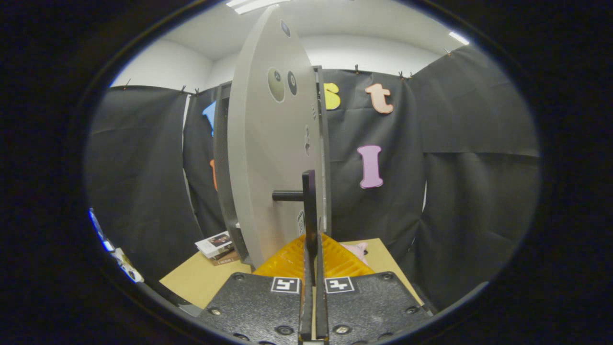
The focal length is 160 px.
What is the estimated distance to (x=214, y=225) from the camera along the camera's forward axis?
3.299 ft

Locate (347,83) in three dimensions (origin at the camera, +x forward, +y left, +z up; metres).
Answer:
(0.836, -0.237, 0.720)

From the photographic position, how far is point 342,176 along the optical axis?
89.2 cm

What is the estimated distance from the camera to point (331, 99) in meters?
0.842

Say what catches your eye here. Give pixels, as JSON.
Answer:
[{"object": "pale door", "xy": [268, 158]}]

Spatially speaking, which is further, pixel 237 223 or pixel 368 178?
pixel 368 178

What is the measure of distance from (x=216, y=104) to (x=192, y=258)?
0.957 m

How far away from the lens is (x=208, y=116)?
0.965 metres

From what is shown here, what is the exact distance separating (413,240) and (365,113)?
108.9 cm

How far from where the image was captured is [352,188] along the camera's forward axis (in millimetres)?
898

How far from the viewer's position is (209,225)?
1009mm

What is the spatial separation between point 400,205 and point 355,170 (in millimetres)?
418

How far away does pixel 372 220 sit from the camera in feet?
3.026

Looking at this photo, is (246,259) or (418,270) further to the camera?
(418,270)

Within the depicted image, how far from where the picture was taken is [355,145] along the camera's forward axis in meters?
0.870

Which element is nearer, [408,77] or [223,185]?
[223,185]

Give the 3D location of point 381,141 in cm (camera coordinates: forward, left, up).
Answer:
(85.3, -41.9, 25.9)

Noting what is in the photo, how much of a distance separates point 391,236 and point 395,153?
65.5 centimetres
